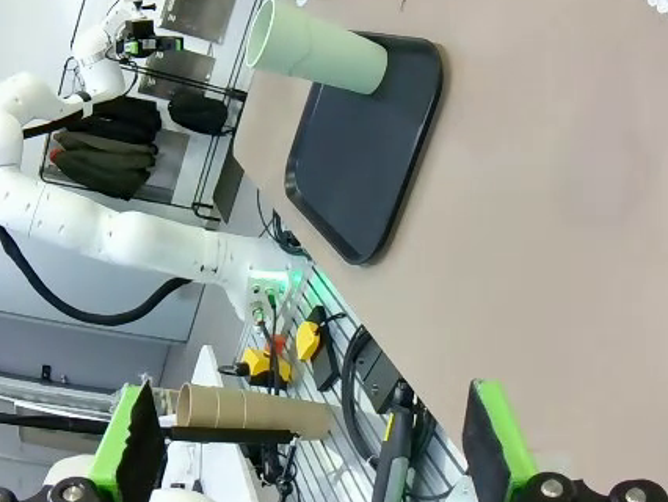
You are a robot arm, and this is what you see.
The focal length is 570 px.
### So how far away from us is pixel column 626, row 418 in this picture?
31.8 centimeters

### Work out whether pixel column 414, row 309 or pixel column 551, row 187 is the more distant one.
Pixel column 414, row 309

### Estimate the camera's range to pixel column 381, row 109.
66.8 centimeters

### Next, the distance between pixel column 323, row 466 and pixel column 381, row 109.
59.7 centimeters

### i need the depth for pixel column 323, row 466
92.1 centimeters

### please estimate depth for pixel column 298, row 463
99.5 centimeters

